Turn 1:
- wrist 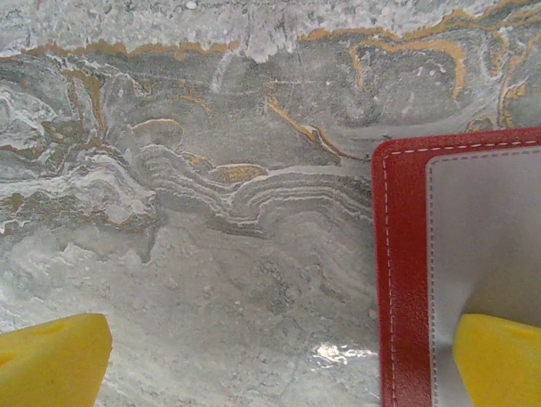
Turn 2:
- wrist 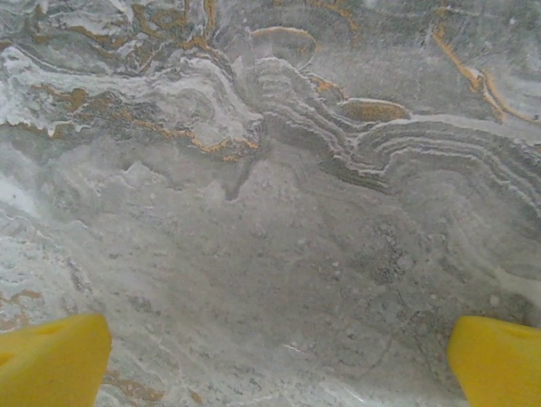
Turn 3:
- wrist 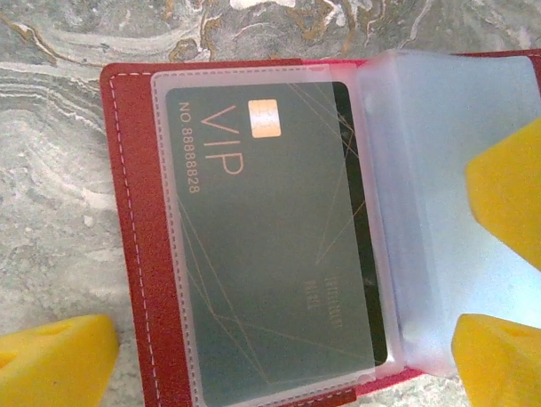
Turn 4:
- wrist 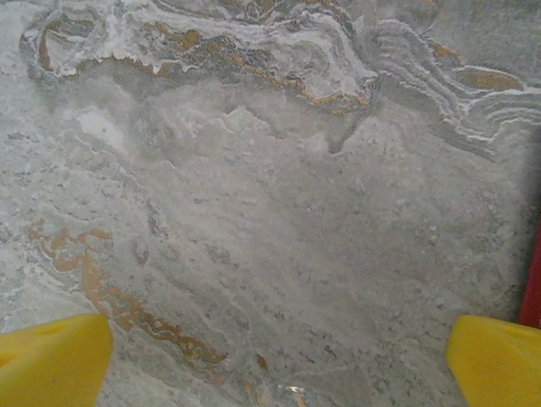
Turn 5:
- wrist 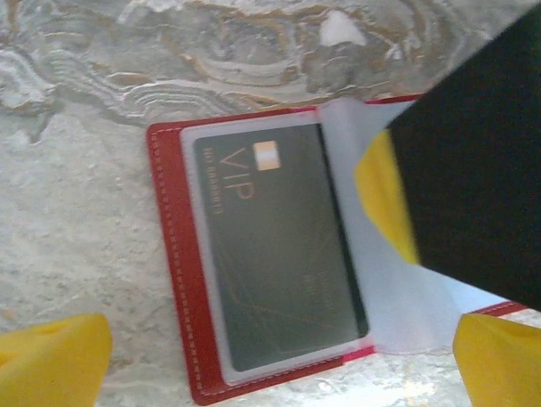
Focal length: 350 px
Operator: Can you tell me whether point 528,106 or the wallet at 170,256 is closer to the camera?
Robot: Point 528,106.
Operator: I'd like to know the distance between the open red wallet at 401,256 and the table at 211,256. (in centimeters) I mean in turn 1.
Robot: 5.6 cm.
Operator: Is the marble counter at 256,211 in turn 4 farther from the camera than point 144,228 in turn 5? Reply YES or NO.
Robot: NO.
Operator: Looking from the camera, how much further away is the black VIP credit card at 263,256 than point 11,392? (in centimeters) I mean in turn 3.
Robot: 3.5 cm.
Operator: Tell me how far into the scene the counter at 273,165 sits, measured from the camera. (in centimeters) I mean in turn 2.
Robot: 9.1 cm.
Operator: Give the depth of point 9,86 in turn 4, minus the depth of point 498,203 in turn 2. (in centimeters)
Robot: 2.4 cm.
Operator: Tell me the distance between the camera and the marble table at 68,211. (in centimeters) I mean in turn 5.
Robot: 13.0 cm.
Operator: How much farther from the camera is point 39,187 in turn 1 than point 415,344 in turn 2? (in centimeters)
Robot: 2.6 cm.
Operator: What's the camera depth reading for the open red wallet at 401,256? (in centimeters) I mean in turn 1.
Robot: 9.3 cm.
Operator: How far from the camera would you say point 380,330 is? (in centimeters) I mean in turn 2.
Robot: 9.3 cm.
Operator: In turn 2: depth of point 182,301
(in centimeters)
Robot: 10.2 cm.
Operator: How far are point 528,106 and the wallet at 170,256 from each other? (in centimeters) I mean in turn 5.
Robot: 11.4 cm.
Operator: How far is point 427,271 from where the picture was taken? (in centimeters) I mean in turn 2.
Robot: 8.9 cm.
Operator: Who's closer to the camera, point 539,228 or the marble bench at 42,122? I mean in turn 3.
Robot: Point 539,228.
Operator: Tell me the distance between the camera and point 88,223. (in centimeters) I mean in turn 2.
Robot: 10.3 cm.
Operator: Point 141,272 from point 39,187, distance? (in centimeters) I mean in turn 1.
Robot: 4.6 cm.
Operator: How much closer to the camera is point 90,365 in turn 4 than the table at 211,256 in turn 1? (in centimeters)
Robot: 2.4 cm.
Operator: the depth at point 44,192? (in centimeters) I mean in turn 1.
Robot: 11.8 cm.
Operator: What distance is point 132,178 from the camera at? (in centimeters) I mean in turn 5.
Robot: 13.5 cm.
